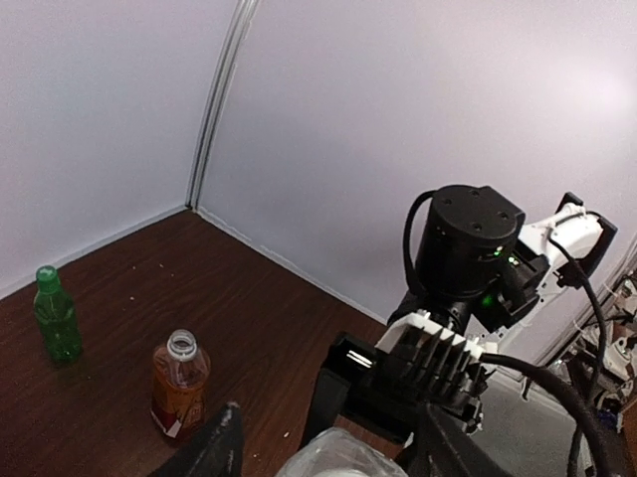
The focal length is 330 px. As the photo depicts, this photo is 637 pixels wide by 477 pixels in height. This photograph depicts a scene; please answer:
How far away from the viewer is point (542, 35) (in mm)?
458

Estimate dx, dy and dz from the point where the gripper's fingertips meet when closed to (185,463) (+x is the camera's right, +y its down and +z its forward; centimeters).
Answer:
(-3.3, -0.4, -3.2)

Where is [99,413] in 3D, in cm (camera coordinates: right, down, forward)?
(-31.2, 22.5, 34.6)

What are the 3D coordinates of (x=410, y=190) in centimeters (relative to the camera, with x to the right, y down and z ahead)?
(17.2, -12.2, 67.7)

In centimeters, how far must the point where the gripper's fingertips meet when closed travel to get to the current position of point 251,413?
42.5

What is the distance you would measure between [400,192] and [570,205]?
0.375m

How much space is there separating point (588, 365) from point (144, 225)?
59.64 inches

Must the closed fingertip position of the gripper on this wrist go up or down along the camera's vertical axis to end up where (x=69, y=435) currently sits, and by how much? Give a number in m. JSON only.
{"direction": "down", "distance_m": 0.191}

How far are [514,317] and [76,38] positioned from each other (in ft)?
2.232

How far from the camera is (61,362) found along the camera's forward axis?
37.0cm

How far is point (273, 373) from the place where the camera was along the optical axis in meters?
0.531

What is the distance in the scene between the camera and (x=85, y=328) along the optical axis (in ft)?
1.442

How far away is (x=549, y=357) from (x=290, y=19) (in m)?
0.998

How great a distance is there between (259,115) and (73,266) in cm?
53.4

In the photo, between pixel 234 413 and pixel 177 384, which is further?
pixel 177 384

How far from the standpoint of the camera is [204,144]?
808 mm

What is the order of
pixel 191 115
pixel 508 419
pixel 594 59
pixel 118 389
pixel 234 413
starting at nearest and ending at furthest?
pixel 234 413 < pixel 118 389 < pixel 594 59 < pixel 508 419 < pixel 191 115

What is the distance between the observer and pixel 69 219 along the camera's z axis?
0.517 metres

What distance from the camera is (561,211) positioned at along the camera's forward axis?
1.133 feet

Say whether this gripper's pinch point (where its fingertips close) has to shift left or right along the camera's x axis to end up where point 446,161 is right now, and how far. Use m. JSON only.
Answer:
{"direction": "right", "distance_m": 0.236}

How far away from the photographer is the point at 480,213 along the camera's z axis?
192mm

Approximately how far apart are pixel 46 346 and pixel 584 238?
0.759 metres

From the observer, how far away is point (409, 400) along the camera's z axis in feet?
0.556

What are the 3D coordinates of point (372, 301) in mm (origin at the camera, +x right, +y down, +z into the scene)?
(109, 128, 804)

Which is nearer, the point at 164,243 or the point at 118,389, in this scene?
the point at 118,389

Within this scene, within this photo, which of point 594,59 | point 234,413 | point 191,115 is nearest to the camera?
point 234,413

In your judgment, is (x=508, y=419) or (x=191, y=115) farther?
(x=191, y=115)
